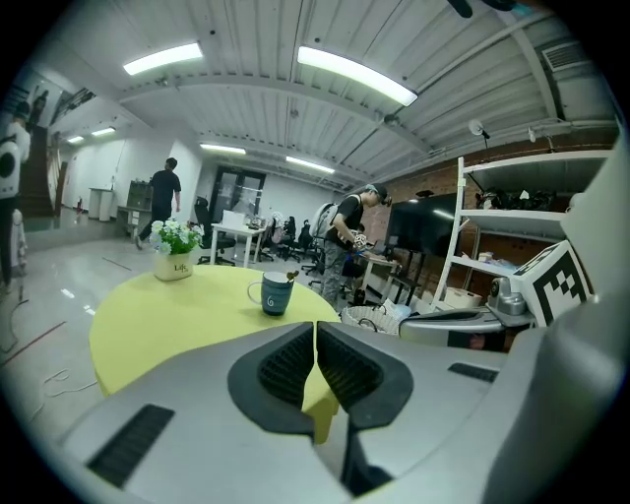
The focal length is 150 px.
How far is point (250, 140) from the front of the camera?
3.227 m

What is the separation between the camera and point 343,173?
3937mm

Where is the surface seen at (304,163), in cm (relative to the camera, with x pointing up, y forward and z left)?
(219.9, 349.1, 20.3)

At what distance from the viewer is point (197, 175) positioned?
3.555 metres

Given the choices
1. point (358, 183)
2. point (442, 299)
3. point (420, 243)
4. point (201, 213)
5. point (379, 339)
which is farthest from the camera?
point (358, 183)

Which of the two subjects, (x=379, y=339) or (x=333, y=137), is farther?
(x=333, y=137)

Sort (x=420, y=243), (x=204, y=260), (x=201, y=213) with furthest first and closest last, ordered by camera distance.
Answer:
1. (x=204, y=260)
2. (x=201, y=213)
3. (x=420, y=243)

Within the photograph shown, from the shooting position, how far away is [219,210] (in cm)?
456.8

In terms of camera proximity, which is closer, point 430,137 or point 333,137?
point 430,137

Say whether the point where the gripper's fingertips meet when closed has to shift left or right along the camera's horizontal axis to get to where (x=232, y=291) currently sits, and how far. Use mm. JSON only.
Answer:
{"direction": "left", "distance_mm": 245}

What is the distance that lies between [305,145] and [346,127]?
1270 millimetres

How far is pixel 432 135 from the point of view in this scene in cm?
170.8

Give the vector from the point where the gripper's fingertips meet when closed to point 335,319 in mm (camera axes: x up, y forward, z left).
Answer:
(-136, 274, -53)

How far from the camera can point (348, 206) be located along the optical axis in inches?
52.44

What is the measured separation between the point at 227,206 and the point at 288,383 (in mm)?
5599

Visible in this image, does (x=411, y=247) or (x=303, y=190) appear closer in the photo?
(x=411, y=247)

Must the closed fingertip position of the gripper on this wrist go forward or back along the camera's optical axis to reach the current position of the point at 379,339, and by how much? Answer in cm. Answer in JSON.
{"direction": "back", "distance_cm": 4.1}

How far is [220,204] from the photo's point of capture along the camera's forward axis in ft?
14.927

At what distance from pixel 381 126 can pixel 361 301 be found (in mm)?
2701

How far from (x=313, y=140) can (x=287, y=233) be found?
2.603 meters

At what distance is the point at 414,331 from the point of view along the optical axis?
124 mm

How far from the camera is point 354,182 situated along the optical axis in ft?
14.986

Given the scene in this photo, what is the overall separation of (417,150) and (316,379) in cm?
323.1

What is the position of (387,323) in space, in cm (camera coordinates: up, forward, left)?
(-64.6, 116.0, -65.7)

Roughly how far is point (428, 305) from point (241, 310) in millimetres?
2484

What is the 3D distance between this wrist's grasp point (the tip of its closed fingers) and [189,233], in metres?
0.473

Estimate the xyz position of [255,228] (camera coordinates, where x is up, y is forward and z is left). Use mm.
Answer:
(397, 2663, 1063)
